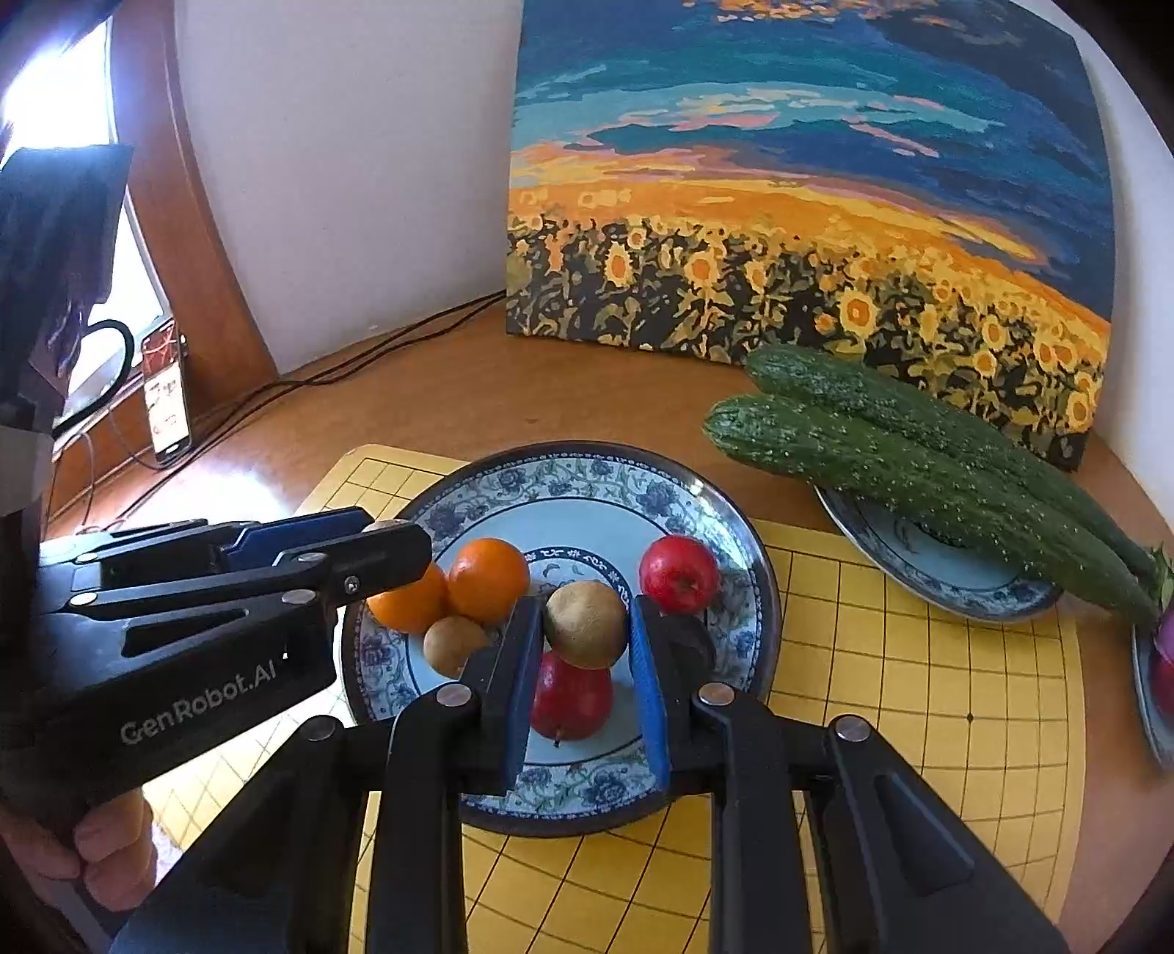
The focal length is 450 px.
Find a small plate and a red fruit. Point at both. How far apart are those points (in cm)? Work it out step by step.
Small plate: pixel (947, 574), depth ≈ 15.5 cm
Red fruit: pixel (679, 571), depth ≈ 15.2 cm
Offset in the image plane ≈ 13.2 cm
Depth offset = 15.5 - 15.2 = 0.3 cm
Distance = sqrt(offset in the image plane^2 + depth offset^2) = sqrt(13.2^2 + 0.3^2) = 13.2 cm
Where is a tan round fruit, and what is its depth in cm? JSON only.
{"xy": [585, 614], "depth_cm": 11.1}
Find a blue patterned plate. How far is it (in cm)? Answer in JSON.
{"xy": [585, 508], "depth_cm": 21.1}
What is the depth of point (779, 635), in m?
0.139
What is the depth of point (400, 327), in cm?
43.6
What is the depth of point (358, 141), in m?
0.285
